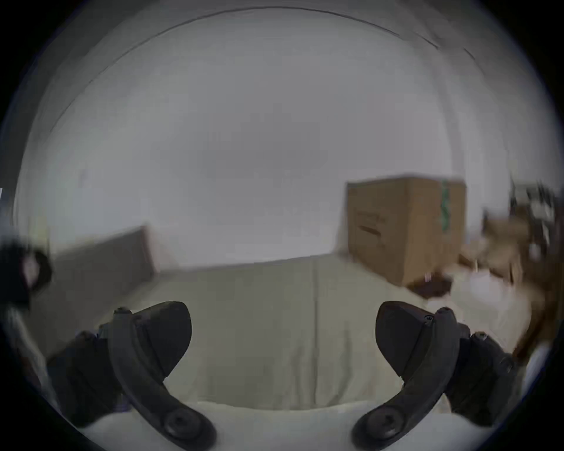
Input: How much distance separates the camera from the spot at pixel (x=338, y=108)?
[a] 85.0 cm [b] 24.2 cm [c] 12.9 cm [d] 45.4 cm
Output: d
Input: What distance separates the spot at pixel (x=310, y=120) from the camera?
[a] 97.8 cm [b] 46.9 cm
Output: b
Input: depth of the spot at pixel (x=330, y=172)
[a] 89.0 cm [b] 50.9 cm [c] 29.1 cm [d] 16.6 cm
Output: b
Input: what is distance of the spot at pixel (x=242, y=167) to the camera
[a] 15.6 cm [b] 51.0 cm [c] 28.2 cm [d] 92.0 cm
Output: b
